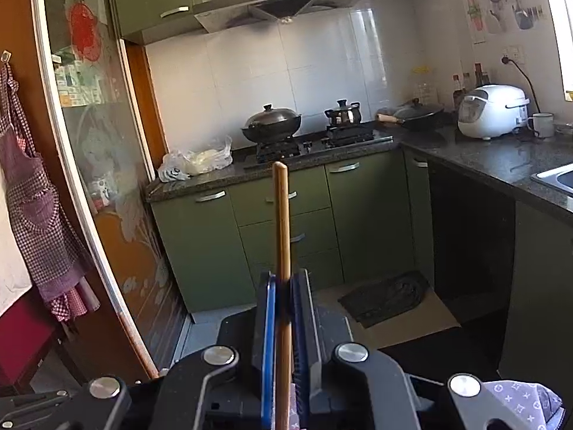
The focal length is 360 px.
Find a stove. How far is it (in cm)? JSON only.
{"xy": [337, 133], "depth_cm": 193.2}
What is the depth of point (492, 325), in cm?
104.8
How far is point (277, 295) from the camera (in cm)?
11.6
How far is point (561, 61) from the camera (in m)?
1.017
